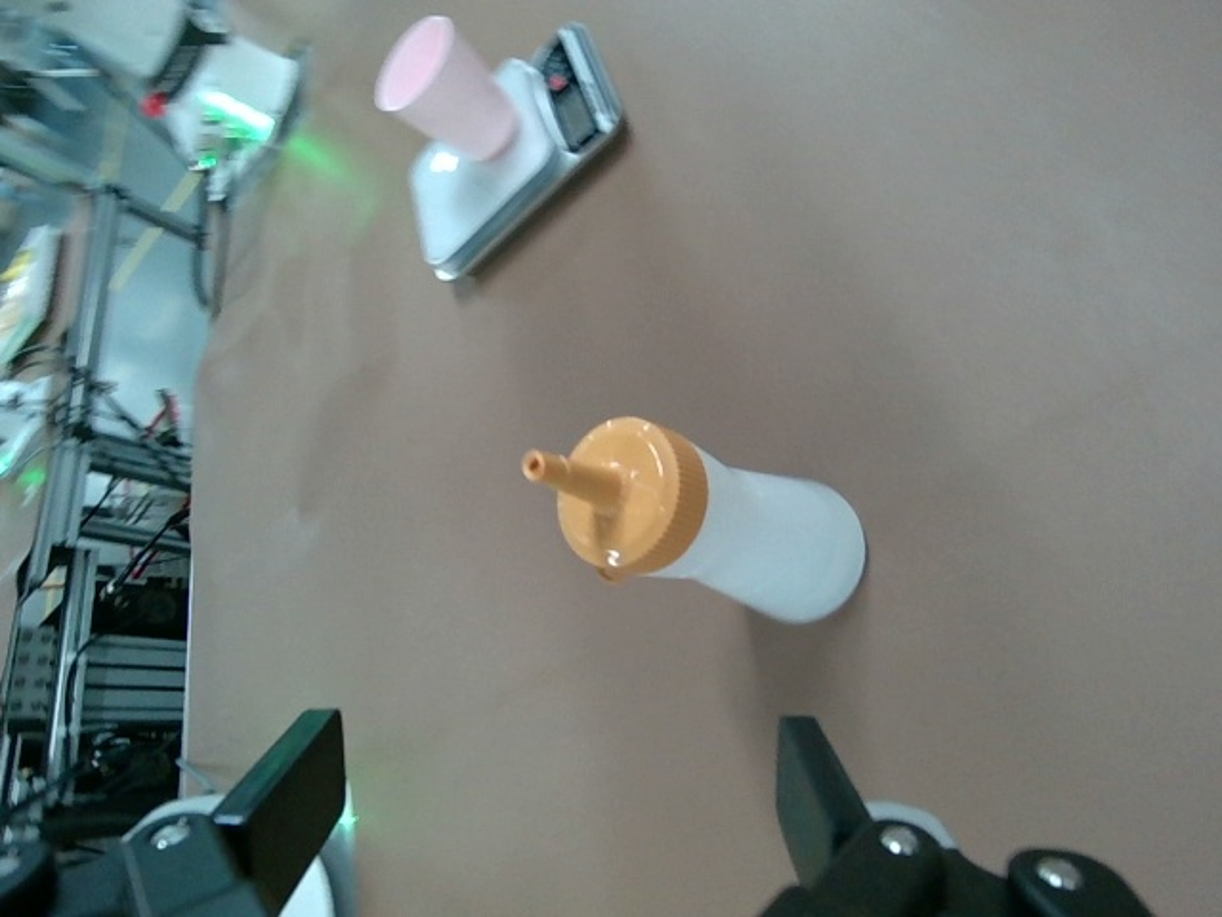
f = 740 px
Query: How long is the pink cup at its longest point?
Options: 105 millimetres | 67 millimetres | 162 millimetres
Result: 105 millimetres
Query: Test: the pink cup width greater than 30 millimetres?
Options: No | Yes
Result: Yes
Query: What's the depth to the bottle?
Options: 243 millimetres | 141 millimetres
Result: 243 millimetres
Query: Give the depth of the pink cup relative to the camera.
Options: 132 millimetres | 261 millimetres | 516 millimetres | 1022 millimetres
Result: 516 millimetres
